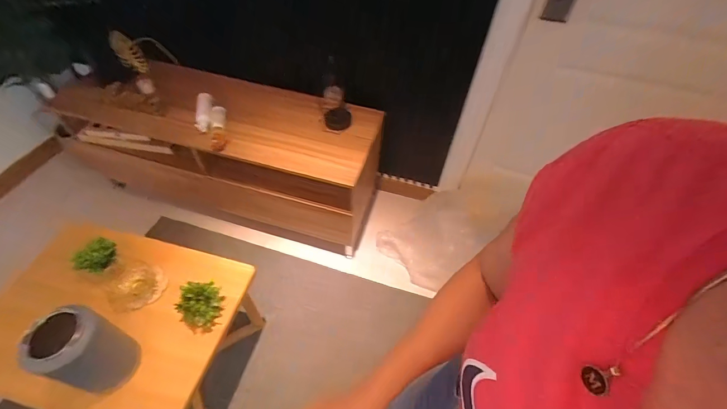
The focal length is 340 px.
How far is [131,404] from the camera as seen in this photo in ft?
2.48

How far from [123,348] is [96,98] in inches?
32.79

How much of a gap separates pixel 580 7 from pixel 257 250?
1.32 meters

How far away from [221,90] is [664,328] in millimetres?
1352

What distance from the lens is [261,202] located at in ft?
4.17

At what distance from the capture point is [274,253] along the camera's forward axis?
139.7 centimetres

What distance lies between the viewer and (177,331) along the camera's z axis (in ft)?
2.82

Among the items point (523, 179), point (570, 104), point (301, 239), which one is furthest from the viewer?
point (301, 239)

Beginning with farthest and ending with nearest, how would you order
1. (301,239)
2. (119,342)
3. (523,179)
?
(301,239) > (523,179) > (119,342)

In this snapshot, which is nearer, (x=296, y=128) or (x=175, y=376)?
(x=175, y=376)

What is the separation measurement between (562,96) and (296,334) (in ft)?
4.00

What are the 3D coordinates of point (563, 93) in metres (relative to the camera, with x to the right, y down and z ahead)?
(0.644, -0.357, 1.110)

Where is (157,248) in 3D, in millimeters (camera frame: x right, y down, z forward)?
(-592, 127, 988)

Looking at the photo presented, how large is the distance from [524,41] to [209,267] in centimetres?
107.0

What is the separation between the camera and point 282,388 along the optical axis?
117.8 cm

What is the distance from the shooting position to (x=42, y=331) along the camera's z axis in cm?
62.6

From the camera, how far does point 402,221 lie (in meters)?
1.41

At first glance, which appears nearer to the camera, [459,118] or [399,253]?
[459,118]

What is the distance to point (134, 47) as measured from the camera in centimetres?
117.9

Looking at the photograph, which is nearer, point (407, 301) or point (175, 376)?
point (175, 376)

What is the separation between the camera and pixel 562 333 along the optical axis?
0.20 meters

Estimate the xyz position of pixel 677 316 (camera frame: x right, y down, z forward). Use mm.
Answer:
(151, 54, 166)

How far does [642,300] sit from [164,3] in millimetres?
1423
